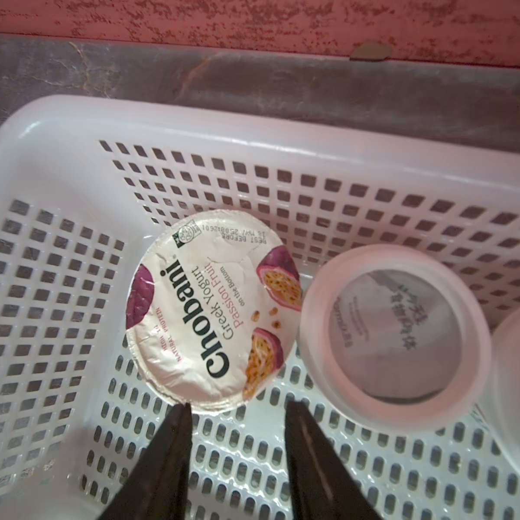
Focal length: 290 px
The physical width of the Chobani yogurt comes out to 9.2 cm.
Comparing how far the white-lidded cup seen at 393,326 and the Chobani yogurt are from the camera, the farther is the Chobani yogurt.
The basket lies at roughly 17.1 cm from the camera.
